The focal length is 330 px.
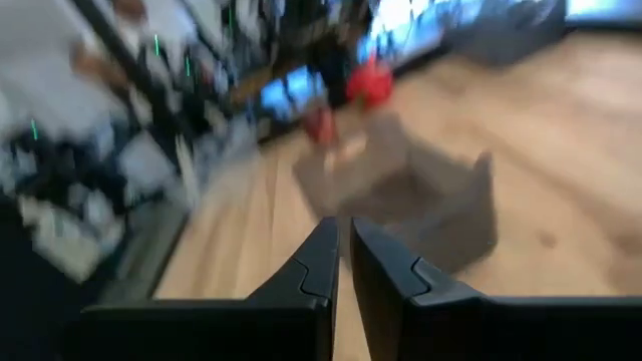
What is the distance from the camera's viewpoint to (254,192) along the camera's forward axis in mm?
470

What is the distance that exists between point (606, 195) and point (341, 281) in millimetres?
215

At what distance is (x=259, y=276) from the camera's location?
0.33 m

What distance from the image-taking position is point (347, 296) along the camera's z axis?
270 mm

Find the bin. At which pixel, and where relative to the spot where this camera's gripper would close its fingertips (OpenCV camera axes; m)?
[421, 201], offset (0.092, 0.003, 0.218)

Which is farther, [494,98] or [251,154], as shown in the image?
[251,154]

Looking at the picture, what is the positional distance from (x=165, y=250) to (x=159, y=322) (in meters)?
0.47

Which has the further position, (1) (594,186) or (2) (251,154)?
(2) (251,154)

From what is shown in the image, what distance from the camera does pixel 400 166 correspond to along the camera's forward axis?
1.250 ft

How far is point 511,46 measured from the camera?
49.0cm

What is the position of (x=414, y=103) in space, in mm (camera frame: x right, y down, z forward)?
(139, -112, 477)

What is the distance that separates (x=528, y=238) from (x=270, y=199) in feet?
0.97

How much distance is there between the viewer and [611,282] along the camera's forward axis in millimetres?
199

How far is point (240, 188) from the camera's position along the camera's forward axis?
1.644 feet

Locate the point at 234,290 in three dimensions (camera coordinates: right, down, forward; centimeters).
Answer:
(-8.6, 11.1, 32.7)

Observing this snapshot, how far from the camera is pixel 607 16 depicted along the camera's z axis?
43.2cm

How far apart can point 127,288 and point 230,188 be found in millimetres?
193

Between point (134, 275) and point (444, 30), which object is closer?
point (134, 275)
